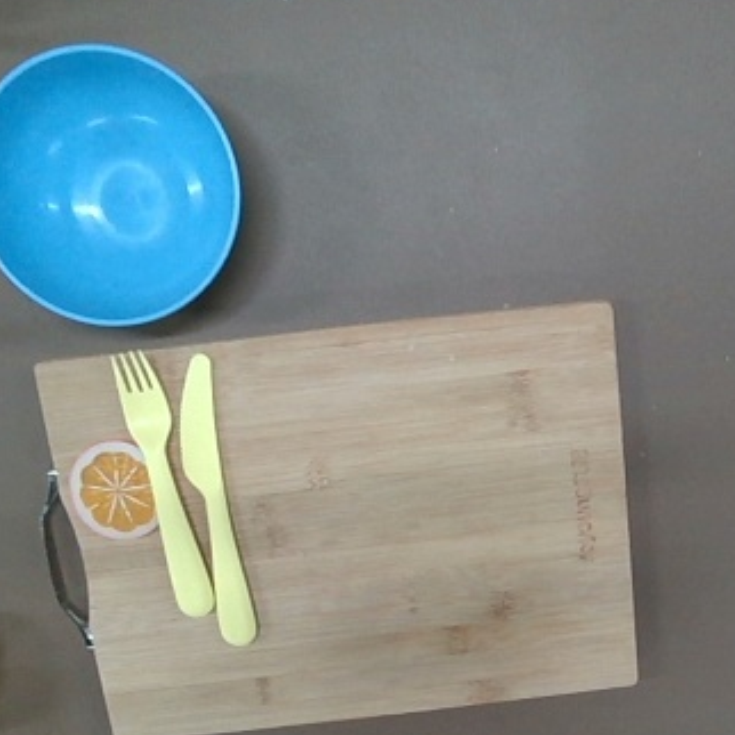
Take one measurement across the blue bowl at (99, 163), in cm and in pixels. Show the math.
Real size ≈ 13.4 cm
Edges: (102, 46), (102, 325)
Size in pixels = 325 - 46 = 279 px
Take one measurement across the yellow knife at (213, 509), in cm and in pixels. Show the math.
Real size ≈ 16.7 cm
Edges: (188, 365), (237, 644)
Size in pixels = √((237 - 188)² + (644 - 365)²) = 283 px
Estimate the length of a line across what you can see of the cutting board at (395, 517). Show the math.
Real size ≈ 32.2 cm
Edges: (81, 552), (623, 492)
Size in pixels = √((623 - 81)² + (552 - 492)²) = 545 px
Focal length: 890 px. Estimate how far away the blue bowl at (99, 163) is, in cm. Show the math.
Depth = focal length × real size / size in pixels = 890 × 13.4 / 279 = 42.7 cm
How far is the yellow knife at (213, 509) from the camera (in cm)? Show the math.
Depth = focal length × real size / size in pixels = 890 × 16.7 / 283 = 52.5 cm
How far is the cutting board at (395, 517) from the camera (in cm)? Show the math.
Depth = focal length × real size / size in pixels = 890 × 32.2 / 545 = 52.6 cm
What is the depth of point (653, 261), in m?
0.513
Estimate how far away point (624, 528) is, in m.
0.532
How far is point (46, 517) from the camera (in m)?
0.525
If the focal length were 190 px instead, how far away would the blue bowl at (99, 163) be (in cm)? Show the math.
Depth = focal length × real size / size in pixels = 190 × 13.4 / 279 = 9.1 cm
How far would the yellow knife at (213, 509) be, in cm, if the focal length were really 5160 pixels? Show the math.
Depth = focal length × real size / size in pixels = 5160 × 16.7 / 283 = 304.5 cm
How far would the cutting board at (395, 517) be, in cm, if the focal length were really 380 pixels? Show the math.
Depth = focal length × real size / size in pixels = 380 × 32.2 / 545 = 22.5 cm
